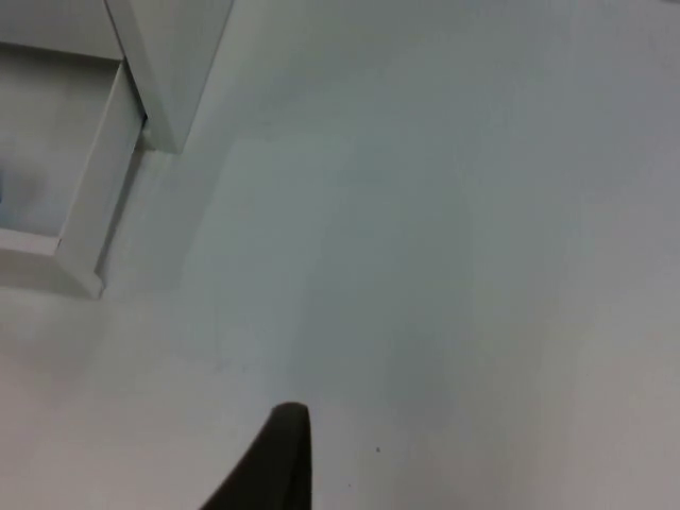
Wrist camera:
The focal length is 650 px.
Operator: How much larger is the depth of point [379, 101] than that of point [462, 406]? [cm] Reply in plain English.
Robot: I'd say 11.5 centimeters.
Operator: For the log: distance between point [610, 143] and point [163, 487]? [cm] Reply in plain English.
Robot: Roughly 40.9 centimeters in a straight line.
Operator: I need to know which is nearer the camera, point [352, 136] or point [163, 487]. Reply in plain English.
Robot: Point [163, 487] sits closer.
